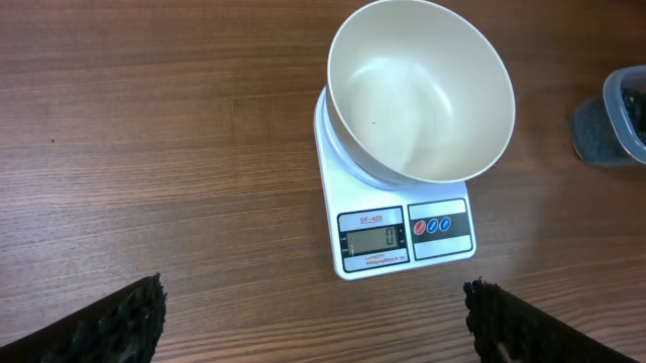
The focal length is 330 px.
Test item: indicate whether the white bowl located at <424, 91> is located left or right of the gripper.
right

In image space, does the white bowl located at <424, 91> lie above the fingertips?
yes

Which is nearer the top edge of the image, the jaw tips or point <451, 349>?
the jaw tips

